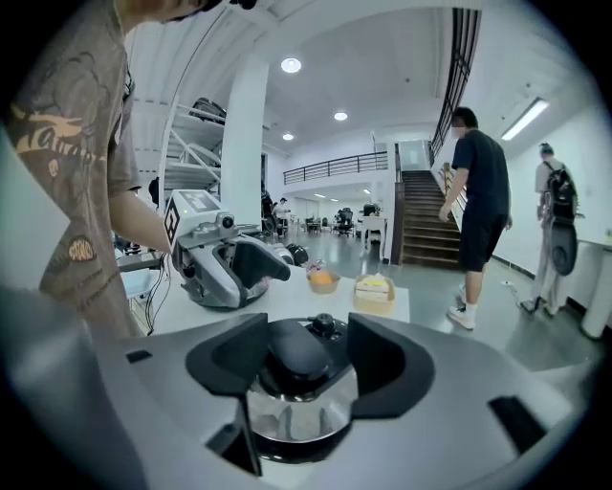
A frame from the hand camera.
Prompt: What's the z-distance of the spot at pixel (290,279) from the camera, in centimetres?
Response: 57.1 cm.

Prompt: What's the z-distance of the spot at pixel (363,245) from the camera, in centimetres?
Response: 256.8 cm.

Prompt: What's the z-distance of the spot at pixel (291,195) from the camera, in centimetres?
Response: 792.1 cm.

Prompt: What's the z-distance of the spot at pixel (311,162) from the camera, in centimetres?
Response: 694.2 cm.

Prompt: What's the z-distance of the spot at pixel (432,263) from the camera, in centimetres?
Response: 187.2 cm.

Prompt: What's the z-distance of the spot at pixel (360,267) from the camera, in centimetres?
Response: 215.9 cm.

